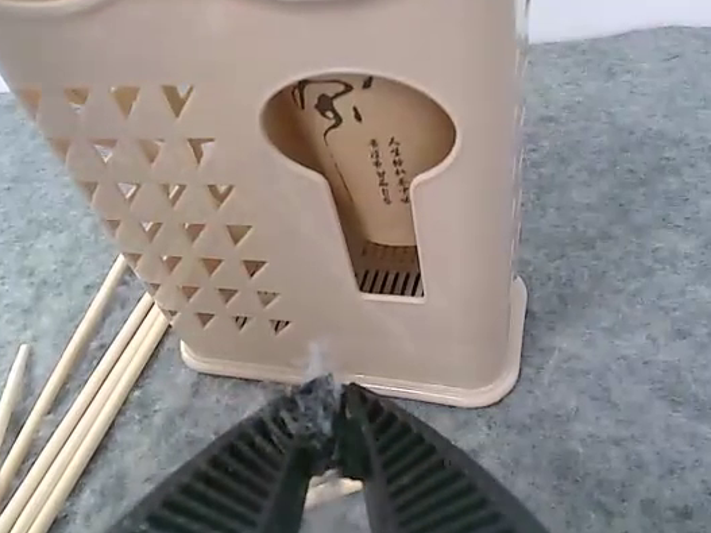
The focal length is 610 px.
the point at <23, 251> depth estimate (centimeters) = 35.5
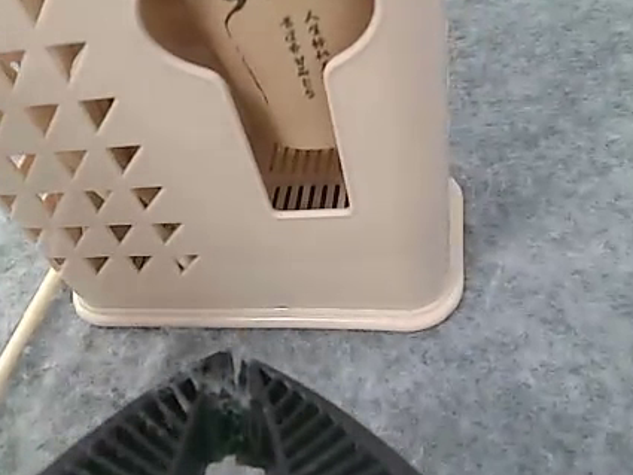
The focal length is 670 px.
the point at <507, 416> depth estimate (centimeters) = 19.8
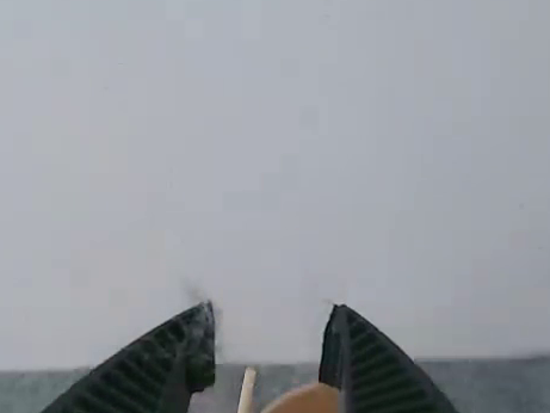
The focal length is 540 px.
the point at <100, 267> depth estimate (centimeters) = 47.6
